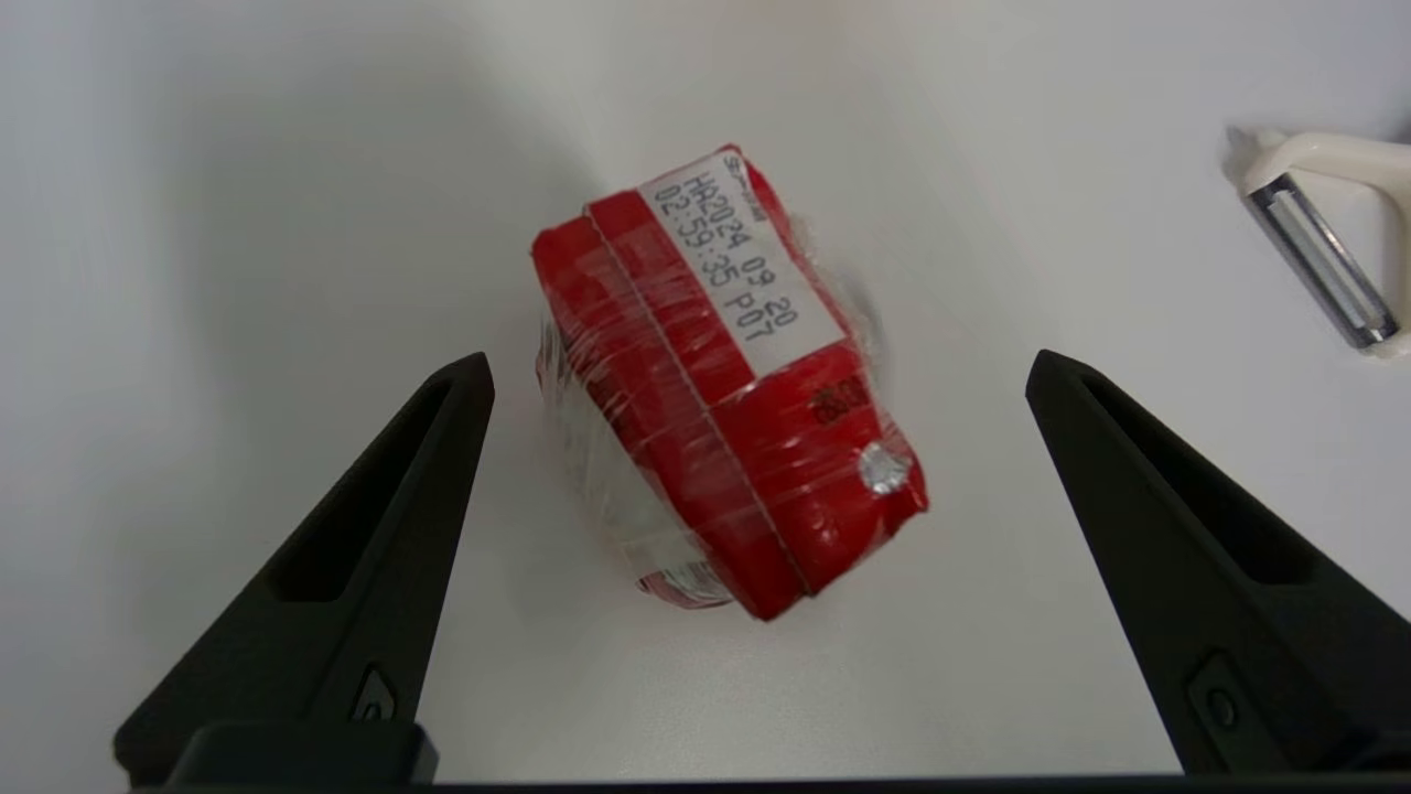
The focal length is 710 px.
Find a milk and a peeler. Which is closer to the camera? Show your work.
Milk: at (723, 382), depth ≈ 7.1 cm
Peeler: at (1329, 237), depth ≈ 19.0 cm
Compare the depths: 7.1 < 19.0
Closer: milk
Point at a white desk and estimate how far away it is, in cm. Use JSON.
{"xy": [277, 167], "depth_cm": 16.0}
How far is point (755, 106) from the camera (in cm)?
18.2
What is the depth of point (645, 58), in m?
0.180
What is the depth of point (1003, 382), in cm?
17.6
